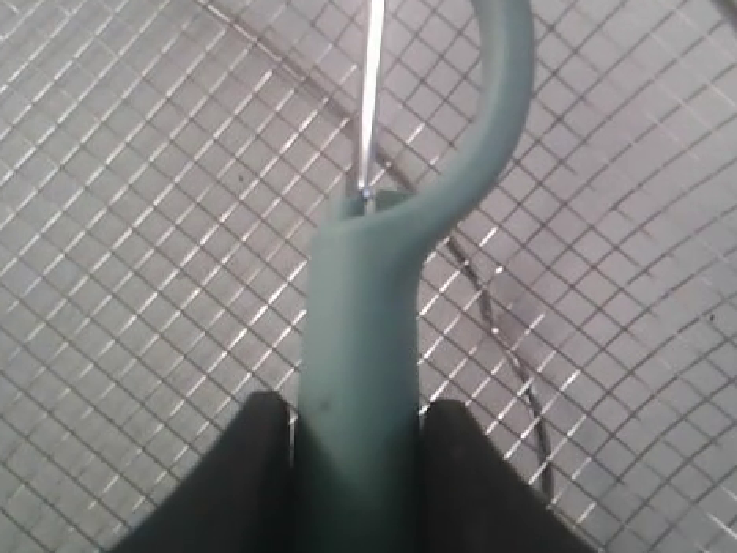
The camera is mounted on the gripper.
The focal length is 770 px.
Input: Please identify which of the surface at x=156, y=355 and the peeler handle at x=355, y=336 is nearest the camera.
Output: The peeler handle at x=355, y=336.
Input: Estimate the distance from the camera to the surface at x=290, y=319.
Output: Around 16.4 centimetres.
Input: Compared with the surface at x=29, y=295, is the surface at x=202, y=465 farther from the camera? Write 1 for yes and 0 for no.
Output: 0
